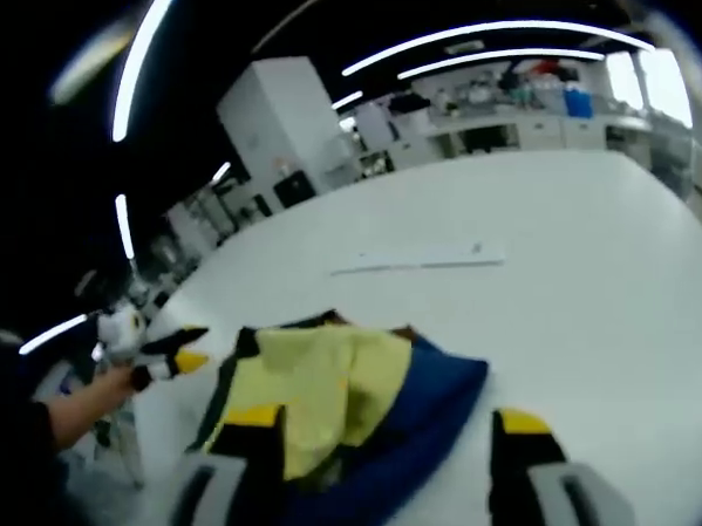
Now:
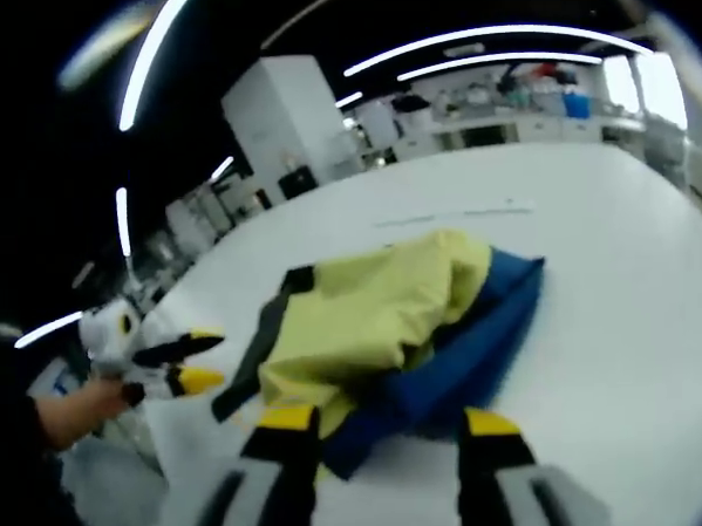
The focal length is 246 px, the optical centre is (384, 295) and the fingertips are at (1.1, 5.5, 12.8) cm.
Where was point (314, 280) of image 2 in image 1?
[258, 346]
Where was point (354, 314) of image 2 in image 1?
[283, 397]
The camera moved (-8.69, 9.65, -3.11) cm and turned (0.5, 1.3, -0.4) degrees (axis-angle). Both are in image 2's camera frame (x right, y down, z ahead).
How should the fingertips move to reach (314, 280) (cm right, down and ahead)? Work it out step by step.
Match in image 1: (258, 346)
Lens distortion: too large to triangulate
Depth by eye ≈ 34.3 cm
Right of the camera = (x - centre x) · depth / focal length = (314 - 384) · 34.3 / 246 = -9.8 cm
Down from the camera = (y - centre y) · depth / focal length = (280 - 295) · 34.3 / 246 = -2.1 cm
From the fingertips = (right, down, depth) - fingertips = (-9.8, -2.1, 34.3) - (1.1, 5.5, 12.8) = (-10.9, -7.6, 21.5) cm
Would the fingertips close on that exact spot? no
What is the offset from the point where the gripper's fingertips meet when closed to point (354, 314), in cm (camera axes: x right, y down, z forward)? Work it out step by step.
Match in image 1: (283, 397)
Lens distortion: too large to triangulate
Depth by eye ≈ 27.4 cm
Right of the camera = (x - centre x) · depth / focal length = (354 - 384) · 27.4 / 246 = -3.3 cm
Down from the camera = (y - centre y) · depth / focal length = (314 - 295) · 27.4 / 246 = 2.1 cm
From the fingertips = (right, down, depth) - fingertips = (-3.3, 2.1, 27.4) - (1.1, 5.5, 12.8) = (-4.4, -3.4, 14.6) cm
Would the fingertips close on that exact spot? no
